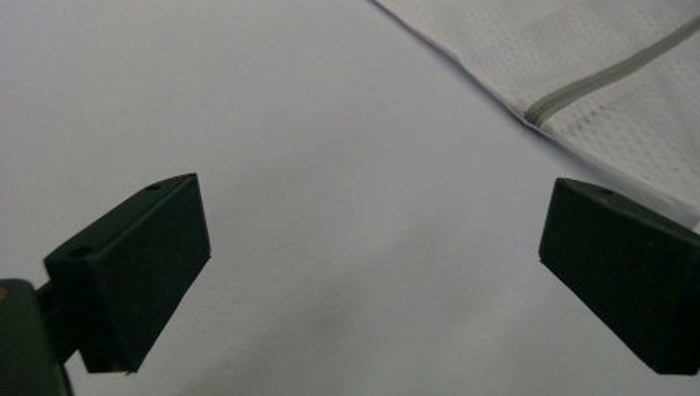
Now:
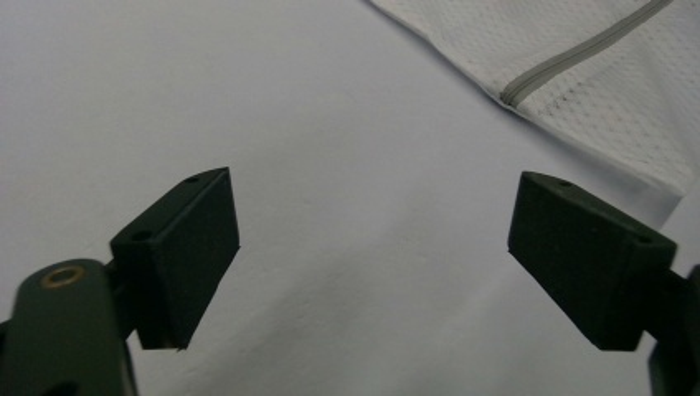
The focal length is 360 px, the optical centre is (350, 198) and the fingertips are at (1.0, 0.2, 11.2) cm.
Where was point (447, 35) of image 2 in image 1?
[475, 57]
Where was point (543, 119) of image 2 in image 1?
[566, 138]
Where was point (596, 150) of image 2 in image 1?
[617, 170]
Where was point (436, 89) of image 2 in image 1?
[463, 106]
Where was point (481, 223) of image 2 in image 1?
[504, 235]
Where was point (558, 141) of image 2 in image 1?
[580, 159]
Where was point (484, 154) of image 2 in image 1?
[507, 168]
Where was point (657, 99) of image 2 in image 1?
[677, 125]
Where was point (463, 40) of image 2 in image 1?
[490, 62]
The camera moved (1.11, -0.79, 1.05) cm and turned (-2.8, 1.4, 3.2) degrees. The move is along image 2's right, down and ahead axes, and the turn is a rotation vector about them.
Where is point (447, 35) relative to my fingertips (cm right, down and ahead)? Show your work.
Match in image 1: (475, 57)
Lens distortion: small
Without the rotation = (475, 57) rotated by (2.8, -1.4, -3.2) degrees = (459, 31)
Parallax in x = 459 - 447 = 12 px
Pixels from centre = 459 - 350 = 109 px
Depth = (focal length · move right - pixels from centre · move ahead) / parallax = (360 · 1.11 - 109 · 1.05) / 12 = (399.6 - 114.45) / 12 = 285.15 / 12 = 23.8 cm
Right of the camera ≈ 6.5 cm
Down from the camera ≈ -10.9 cm
Offset = (right, down, depth) - fingertips = (6.5, -10.9, 23.8) - (1.0, 0.2, 11.2) = (5.5, -11.1, 12.6) cm
Between the fingers? no
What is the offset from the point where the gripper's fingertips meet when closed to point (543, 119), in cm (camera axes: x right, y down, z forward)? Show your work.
Match in image 1: (566, 138)
Lens distortion: small
Without the rotation = (566, 138) rotated by (2.8, -1.4, -3.2) degrees = (552, 109)
Parallax in y = 109 - 119 = -10 px
Pixels from centre = 109 - 198 = -89 px
Depth = (focal length · move down - pixels from centre · move ahead) / parallax = (360 · (-0.79) - (-89) · 1.05) / (-10) = (-284.4 - (-93.45)) / (-10) = -190.95 / (-10) = 19.1 cm
Right of the camera = (x - centre x) · depth / focal length = (543 - 350) · 19.1 / 360 = 10.2 cm
Down from the camera = (y - centre y) · depth / focal length = (119 - 198) · 19.1 / 360 = -4.2 cm
Offset = (right, down, depth) - fingertips = (10.2, -4.2, 19.1) - (1.0, 0.2, 11.2) = (9.2, -4.4, 7.9) cm
Between the fingers? no
